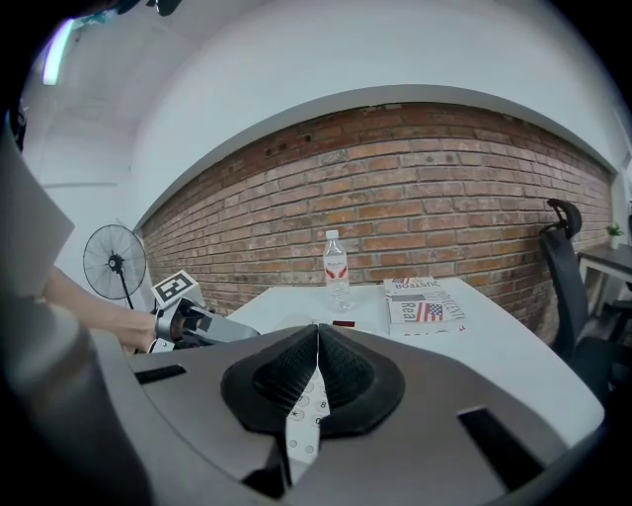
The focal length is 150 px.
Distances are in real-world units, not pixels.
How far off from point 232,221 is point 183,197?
0.617 metres

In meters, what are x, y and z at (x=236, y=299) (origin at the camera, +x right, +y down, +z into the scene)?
(-0.487, 0.289, 0.815)

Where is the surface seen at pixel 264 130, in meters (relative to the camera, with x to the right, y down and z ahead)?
(-0.222, -0.505, 0.503)

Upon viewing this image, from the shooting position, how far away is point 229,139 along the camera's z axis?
49.6 centimetres

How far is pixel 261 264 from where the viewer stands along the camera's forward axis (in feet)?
2.319

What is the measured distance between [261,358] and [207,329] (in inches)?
5.91

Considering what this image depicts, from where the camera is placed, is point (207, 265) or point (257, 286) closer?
point (257, 286)

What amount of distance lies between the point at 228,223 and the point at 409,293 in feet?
2.838

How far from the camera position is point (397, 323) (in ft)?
0.866

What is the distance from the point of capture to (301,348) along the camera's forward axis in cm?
8.5

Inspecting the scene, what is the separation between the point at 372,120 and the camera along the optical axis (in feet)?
1.472

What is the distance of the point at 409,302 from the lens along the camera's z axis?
32.5 cm

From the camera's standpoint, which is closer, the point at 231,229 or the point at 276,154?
the point at 276,154

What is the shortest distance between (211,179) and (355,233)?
875 millimetres

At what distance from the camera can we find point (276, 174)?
606mm

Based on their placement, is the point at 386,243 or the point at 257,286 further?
the point at 257,286

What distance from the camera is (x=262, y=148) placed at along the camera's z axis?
604 mm
